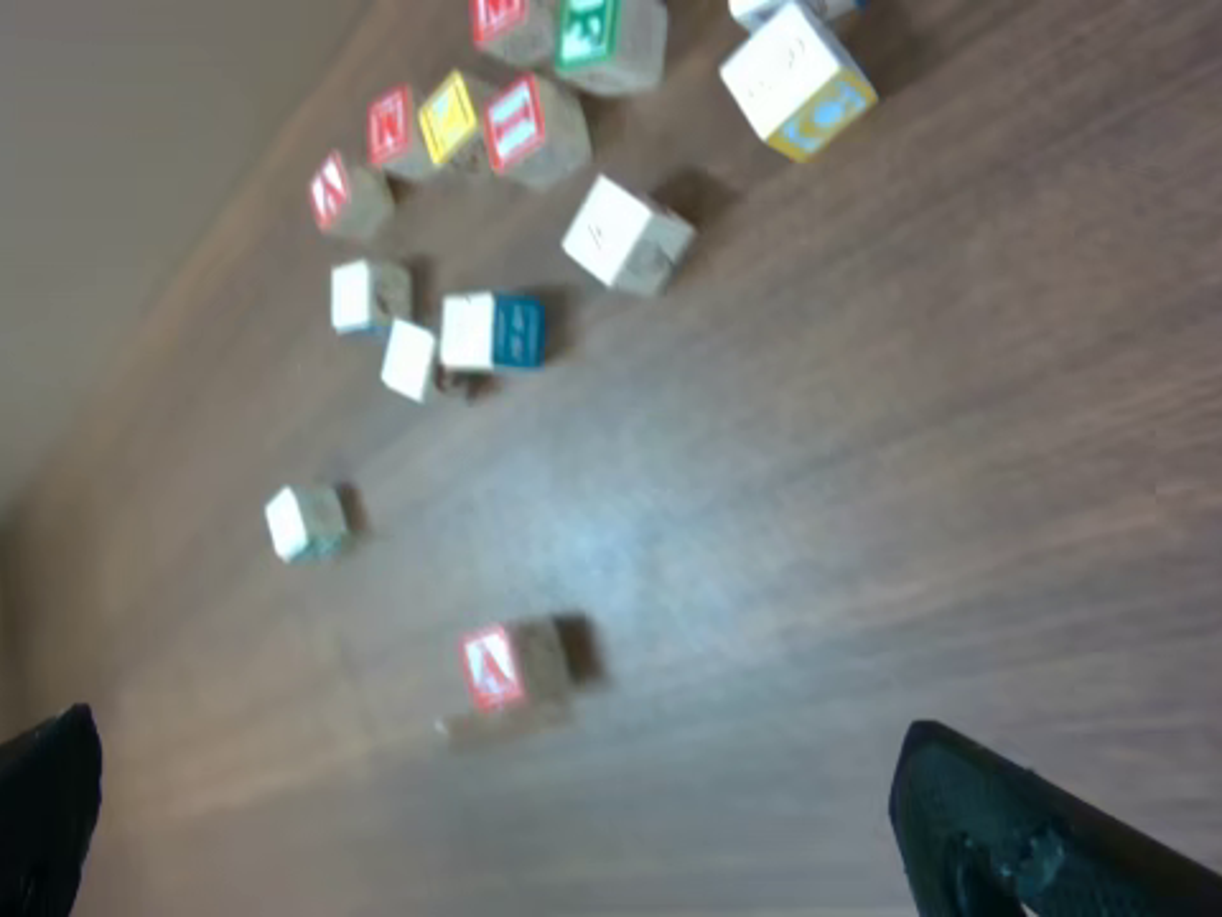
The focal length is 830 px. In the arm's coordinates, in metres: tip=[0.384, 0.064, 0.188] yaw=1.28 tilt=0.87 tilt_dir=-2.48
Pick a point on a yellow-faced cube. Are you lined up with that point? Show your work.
Yellow-faced cube: pixel (795, 80)
Where the gripper would land, going straight down: (980, 596)
Gap right in the picture: about -0.040 m
Gap up in the picture: about 0.155 m
Picture right, in the arm's axes = (cos(yaw), sin(yaw)) = (cos(1.28), sin(1.28)) = (0.287, 0.958)
Picture up, in the arm's axes = (-sin(yaw), cos(yaw)) = (-0.958, 0.287)
Move = gap right * picture right + gap up * picture up = -0.040 * (0.287, 0.958) + 0.155 * (-0.958, 0.287) = (-0.160, 0.006) m
Target = tip + move = (0.384, 0.064) + (-0.160, 0.006) = (0.224, 0.070) m
Distance to move = sqrt((-0.160)^2 + 0.006^2) = 0.160 m
Lined up (within 0.02 m)? 0.160 >= 0.02, so no
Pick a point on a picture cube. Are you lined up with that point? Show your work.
Picture cube: pixel (625, 240)
Where the gripper would land, going straight down: (980, 596)
Gap right in the picture: about -0.106 m
Gap up in the picture: about 0.120 m
Picture right, in the arm's axes = (cos(yaw), sin(yaw)) = (cos(1.28), sin(1.28)) = (0.287, 0.958)
Picture up, in the arm's axes = (-sin(yaw), cos(yaw)) = (-0.958, 0.287)
Move = gap right * picture right + gap up * picture up = -0.106 * (0.287, 0.958) + 0.120 * (-0.958, 0.287) = (-0.145, -0.067) m
Target = tip + move = (0.384, 0.064) + (-0.145, -0.067) = (0.239, -0.003) m
Distance to move = sqrt((-0.145)^2 + (-0.067)^2) = 0.160 m
Lined up (within 0.02 m)? 0.160 >= 0.02, so no
